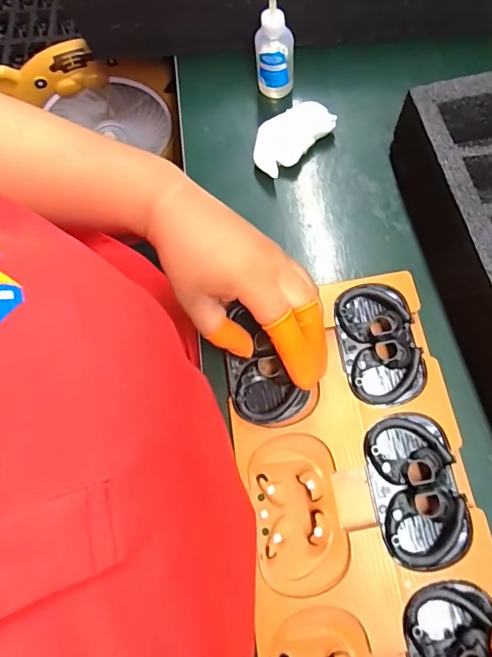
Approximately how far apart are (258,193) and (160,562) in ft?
0.961

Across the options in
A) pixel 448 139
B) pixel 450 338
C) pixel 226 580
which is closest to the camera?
pixel 226 580

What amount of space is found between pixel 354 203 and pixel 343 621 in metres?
0.298

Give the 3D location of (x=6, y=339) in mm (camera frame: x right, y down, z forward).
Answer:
(-89, 1, 181)

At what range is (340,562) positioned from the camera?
319mm

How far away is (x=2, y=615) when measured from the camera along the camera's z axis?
0.167 metres

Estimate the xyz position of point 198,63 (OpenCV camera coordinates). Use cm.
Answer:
(-5.1, -28.6, 43.3)

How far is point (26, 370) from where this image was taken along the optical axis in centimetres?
18.3

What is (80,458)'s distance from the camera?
188 mm

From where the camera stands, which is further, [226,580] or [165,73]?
[165,73]

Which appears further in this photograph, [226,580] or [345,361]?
[345,361]

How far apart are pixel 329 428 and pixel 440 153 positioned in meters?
0.213

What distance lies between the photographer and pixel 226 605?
0.257 metres

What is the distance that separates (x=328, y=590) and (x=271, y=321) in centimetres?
17.1

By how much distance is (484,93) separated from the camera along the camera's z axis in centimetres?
30.4

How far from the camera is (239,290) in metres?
0.279

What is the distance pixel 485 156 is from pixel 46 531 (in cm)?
33.2

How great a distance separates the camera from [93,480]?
0.189 metres

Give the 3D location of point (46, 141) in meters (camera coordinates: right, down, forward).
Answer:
(-0.135, -0.129, 0.294)

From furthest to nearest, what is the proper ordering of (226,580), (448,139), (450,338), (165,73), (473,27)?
(165,73), (473,27), (450,338), (448,139), (226,580)

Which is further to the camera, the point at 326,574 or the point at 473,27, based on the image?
the point at 473,27

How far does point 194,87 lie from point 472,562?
459mm

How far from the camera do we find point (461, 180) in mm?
288
